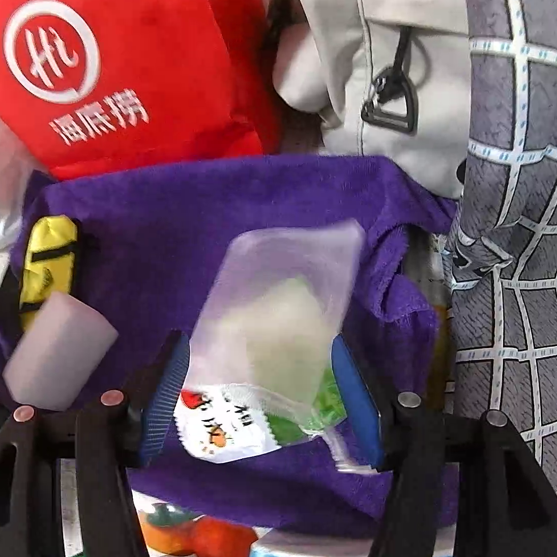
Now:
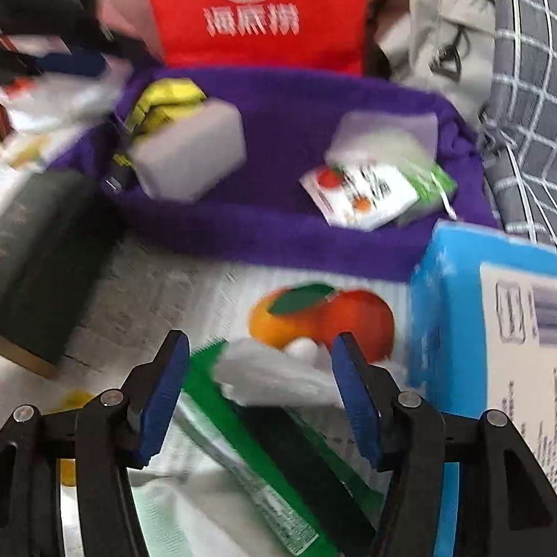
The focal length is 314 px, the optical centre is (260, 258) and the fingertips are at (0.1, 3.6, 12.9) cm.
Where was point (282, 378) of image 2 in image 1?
out of view
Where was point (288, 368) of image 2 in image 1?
out of view
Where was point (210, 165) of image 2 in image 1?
[72, 370]
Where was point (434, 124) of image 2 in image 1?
[355, 245]
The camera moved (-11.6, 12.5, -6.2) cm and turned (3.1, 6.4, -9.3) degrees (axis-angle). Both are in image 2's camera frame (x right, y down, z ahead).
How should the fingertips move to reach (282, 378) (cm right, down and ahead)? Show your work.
In image 1: out of view, so can't triangulate
Estimated depth ≈ 13.0 cm
Right of the camera ≈ 0.9 cm
Down from the camera ≈ 5.3 cm
Offset = (right, down, depth) - fingertips = (0.9, 5.3, 13.0) - (0.1, 3.6, 12.9) = (0.8, 1.7, 0.1) cm
Between the fingers? maybe
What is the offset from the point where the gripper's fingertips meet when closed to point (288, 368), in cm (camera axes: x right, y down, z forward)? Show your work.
In image 1: out of view, so can't triangulate
Estimated depth ≈ 13.2 cm
Right of the camera ≈ 1.2 cm
Down from the camera ≈ 4.9 cm
Offset = (right, down, depth) - fingertips = (1.2, 4.9, 13.2) - (0.1, 3.6, 12.9) = (1.1, 1.3, 0.3) cm
Between the fingers? maybe
